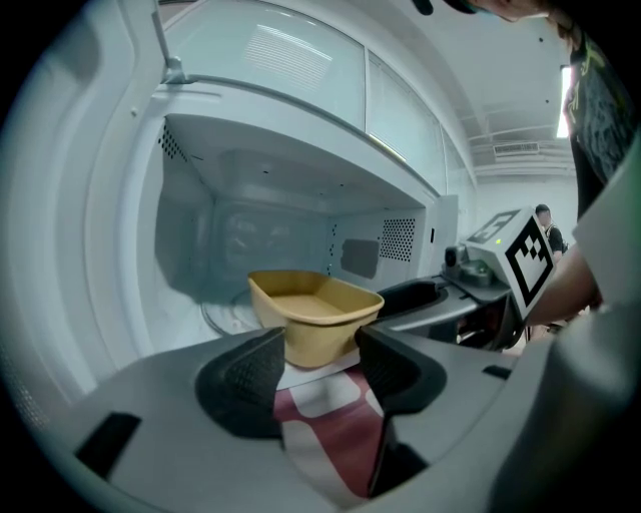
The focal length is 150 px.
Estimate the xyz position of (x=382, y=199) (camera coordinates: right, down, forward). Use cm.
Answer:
(8.8, -7.8, 20.3)

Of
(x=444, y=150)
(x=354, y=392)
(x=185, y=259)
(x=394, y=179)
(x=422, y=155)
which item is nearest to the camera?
(x=354, y=392)

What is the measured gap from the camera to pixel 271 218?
335 millimetres

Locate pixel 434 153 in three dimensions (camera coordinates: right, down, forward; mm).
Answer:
(990, -877, 991)

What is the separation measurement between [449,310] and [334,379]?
131mm

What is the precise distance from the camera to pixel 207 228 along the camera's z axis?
0.248 m

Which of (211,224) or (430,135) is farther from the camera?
(430,135)

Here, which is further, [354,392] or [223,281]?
[223,281]

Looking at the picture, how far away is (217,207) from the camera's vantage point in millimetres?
263

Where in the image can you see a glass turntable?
(224,317)

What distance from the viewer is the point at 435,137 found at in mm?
1010

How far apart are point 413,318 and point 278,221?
323mm

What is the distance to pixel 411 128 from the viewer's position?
77.9 cm

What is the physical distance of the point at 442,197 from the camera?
190 millimetres

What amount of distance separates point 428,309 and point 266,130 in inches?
7.21

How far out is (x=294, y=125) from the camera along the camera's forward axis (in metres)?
0.089

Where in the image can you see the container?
(311,306)

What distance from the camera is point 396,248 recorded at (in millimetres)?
226
